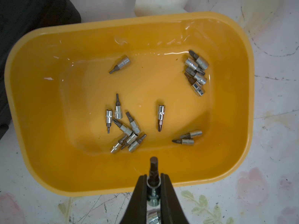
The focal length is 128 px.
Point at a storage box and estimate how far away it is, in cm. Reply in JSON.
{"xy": [53, 157], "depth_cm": 15.9}
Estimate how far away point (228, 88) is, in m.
0.157
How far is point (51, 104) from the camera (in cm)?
16.8
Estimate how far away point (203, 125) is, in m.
0.197
